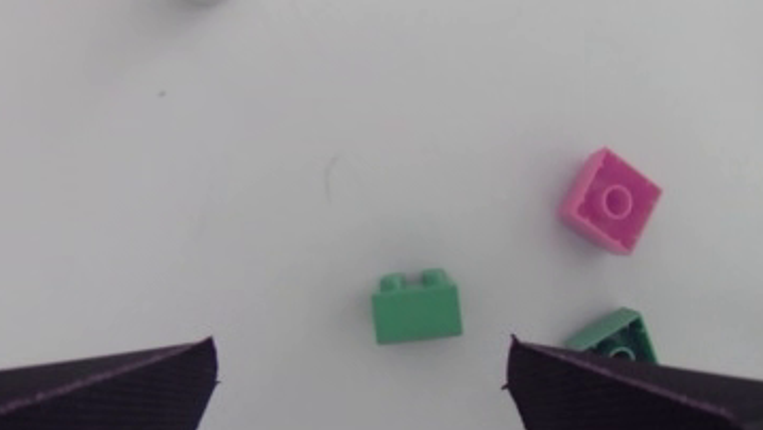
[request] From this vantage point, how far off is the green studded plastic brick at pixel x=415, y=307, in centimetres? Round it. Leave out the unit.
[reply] 17
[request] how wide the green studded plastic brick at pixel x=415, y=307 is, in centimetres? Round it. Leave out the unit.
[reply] 2
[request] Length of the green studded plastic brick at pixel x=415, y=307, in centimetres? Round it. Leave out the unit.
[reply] 3
